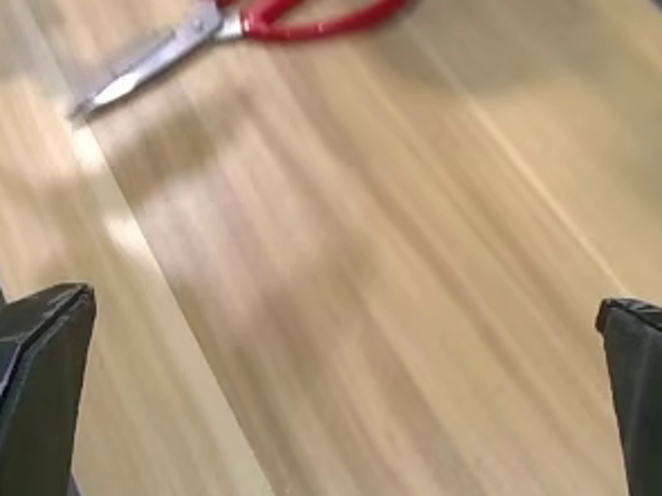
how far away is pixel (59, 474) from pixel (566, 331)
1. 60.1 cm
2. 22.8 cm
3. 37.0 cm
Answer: 2
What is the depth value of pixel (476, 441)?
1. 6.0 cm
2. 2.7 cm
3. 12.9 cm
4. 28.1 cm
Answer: 4
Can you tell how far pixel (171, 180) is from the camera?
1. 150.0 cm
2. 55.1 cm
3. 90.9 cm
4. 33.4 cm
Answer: 4
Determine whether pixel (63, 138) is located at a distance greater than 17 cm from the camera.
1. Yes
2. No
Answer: 1
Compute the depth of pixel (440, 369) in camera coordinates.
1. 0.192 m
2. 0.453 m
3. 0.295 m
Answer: 3
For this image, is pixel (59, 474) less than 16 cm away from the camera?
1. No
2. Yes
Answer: 2
